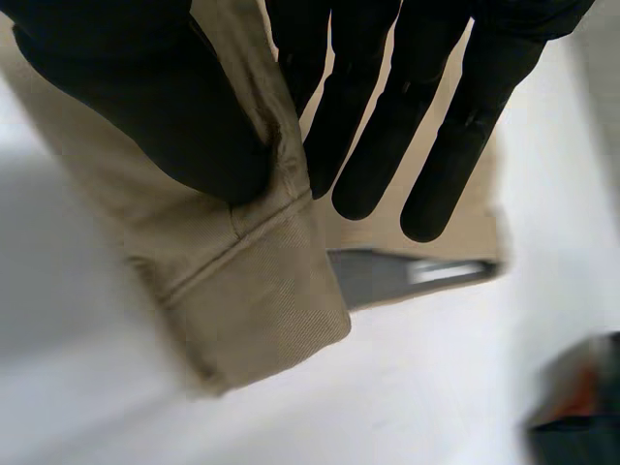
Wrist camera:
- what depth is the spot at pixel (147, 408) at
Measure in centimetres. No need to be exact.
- 17 centimetres
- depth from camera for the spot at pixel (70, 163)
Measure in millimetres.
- 167 millimetres
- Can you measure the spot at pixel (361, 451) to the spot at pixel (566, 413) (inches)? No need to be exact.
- 11 inches
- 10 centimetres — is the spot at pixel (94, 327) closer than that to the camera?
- No
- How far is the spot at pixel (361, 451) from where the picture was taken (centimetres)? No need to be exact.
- 23 centimetres
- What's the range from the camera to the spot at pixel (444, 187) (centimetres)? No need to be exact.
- 12 centimetres
